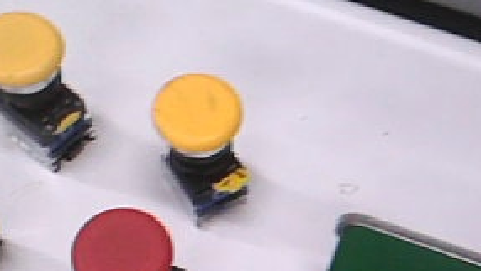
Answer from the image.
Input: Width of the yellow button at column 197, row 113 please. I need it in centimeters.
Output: ~3.6cm
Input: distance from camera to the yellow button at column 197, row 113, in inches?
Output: ~13.4in
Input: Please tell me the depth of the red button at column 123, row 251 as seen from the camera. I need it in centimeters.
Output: ~30.9cm
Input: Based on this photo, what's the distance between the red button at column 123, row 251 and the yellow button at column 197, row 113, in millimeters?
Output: ~68mm
